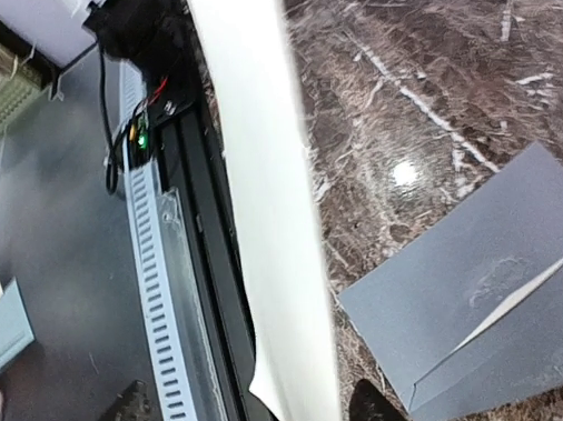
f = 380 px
<question>Please tell me the depth of the spot at pixel column 188, row 290 as seen from the camera. Tell me briefly.</question>
<answer>Roughly 348 millimeters.</answer>
<question>What is the distance between the camera and the spot at pixel column 11, row 23? Tell me briefly.</question>
<answer>Roughly 495 millimeters from the viewpoint.</answer>
<question>Which is at a greater distance from the camera, the spot at pixel column 349, row 300 or the spot at pixel column 136, row 269? Answer in a sentence.</question>
<answer>I think the spot at pixel column 136, row 269.</answer>
<question>what depth is the spot at pixel column 59, row 162 at
Answer in a sentence.</question>
<answer>It's roughly 507 millimeters from the lens.</answer>
<question>what is distance of the spot at pixel column 121, row 110 to the camera
Tell me briefly.</question>
<answer>488 millimeters.</answer>
<question>Checking: how far is the spot at pixel column 338, row 48 from my camera right now? Tell me briefly.</question>
<answer>Maybe 388 millimeters.</answer>
